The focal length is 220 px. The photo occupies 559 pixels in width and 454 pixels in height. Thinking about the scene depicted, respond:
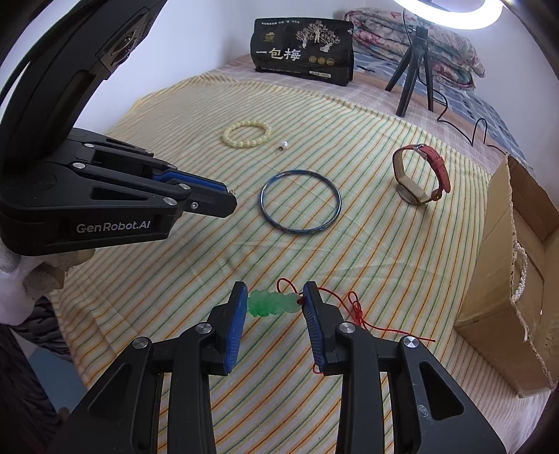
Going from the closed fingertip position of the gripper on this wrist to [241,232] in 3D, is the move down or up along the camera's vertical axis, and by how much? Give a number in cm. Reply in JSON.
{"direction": "up", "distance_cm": 3.6}

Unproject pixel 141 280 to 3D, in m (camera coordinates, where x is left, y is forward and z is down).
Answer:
(0.109, 0.148, 0.040)

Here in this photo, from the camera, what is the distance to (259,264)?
0.153 metres

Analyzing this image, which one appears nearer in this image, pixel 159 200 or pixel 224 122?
pixel 159 200

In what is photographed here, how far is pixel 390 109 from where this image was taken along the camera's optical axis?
11.85 inches

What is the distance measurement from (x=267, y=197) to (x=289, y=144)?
82mm

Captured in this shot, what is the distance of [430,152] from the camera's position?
0.460ft

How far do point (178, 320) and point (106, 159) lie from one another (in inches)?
4.65

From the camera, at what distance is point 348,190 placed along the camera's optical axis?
0.184m

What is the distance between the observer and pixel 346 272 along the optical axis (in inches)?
5.70

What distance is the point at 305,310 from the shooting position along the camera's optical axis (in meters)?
0.109

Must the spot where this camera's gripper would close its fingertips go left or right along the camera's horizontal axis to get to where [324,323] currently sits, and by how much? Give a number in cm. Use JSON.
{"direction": "right", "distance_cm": 1.9}

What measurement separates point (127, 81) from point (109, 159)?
1.341 feet

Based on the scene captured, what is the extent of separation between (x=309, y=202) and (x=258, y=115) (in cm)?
17.2

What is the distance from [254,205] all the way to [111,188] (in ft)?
0.409

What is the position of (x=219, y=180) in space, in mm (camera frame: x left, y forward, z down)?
(54, 201, -51)

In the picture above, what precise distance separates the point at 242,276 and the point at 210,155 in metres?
0.148

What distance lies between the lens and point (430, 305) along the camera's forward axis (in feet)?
0.406

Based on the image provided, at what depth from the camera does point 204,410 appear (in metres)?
0.042

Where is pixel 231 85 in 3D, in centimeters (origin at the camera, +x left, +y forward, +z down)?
(8.6, 34.6, -29.0)

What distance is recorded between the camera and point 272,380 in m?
0.109

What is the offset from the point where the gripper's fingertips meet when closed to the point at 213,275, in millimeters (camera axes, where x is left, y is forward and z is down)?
(46, 21, -5)

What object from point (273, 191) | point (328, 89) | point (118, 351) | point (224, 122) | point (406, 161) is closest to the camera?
point (118, 351)

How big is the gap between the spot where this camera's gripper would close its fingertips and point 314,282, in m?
0.025

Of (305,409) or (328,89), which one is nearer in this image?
(305,409)

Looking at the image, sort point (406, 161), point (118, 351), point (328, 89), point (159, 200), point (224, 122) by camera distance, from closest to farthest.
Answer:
point (159, 200) → point (118, 351) → point (406, 161) → point (224, 122) → point (328, 89)
